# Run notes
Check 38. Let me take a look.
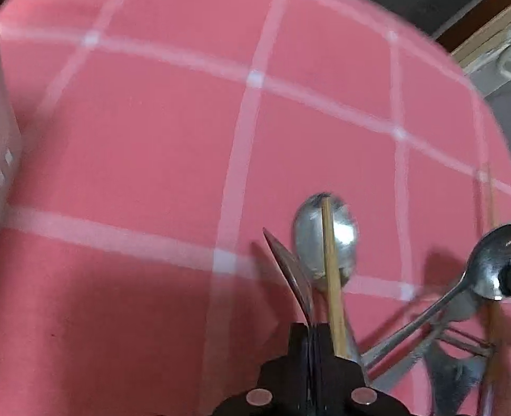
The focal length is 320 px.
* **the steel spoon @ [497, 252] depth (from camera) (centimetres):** 12.1
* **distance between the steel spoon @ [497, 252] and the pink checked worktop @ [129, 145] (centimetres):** 17.7
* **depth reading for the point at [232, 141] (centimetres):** 15.3
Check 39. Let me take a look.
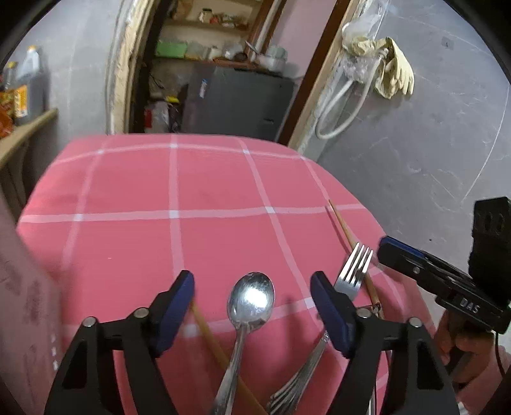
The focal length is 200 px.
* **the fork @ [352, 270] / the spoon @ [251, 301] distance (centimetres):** 10.8
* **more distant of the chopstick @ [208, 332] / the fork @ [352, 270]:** fork
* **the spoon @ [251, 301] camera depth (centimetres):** 13.0
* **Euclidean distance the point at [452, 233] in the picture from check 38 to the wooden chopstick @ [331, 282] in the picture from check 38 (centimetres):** 11.6
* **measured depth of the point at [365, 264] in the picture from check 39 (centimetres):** 17.2
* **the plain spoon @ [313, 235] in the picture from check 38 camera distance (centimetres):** 13.9
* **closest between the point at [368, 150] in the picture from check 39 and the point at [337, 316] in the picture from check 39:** point at [337, 316] in the picture from check 39
